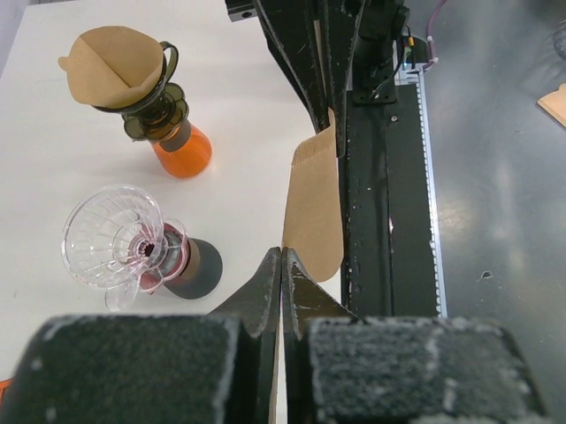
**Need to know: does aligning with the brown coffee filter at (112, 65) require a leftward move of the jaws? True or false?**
true

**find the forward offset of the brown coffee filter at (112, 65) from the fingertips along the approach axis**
Around 32.9 centimetres forward.

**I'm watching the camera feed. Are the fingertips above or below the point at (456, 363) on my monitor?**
The fingertips appear above the point at (456, 363) in the image.

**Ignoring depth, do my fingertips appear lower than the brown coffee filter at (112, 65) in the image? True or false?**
True.

